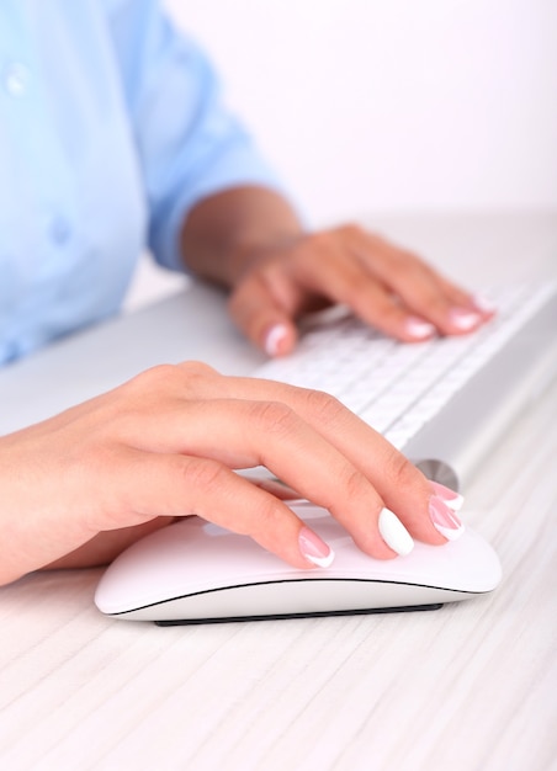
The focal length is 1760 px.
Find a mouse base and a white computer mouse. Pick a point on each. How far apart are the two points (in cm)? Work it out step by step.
Mouse base: at (304, 615), depth ≈ 48.5 cm
White computer mouse: at (272, 584), depth ≈ 47.8 cm
Offset in the image plane ≈ 1.3 cm
Depth offset = 48.5 - 47.8 = 0.7 cm
Total distance = √(offset in the image plane² + depth offset²) = √(1.3² + 0.7²) = 1.5 cm
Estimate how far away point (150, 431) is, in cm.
50.3
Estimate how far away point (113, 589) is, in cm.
49.0
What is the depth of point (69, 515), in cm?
49.4
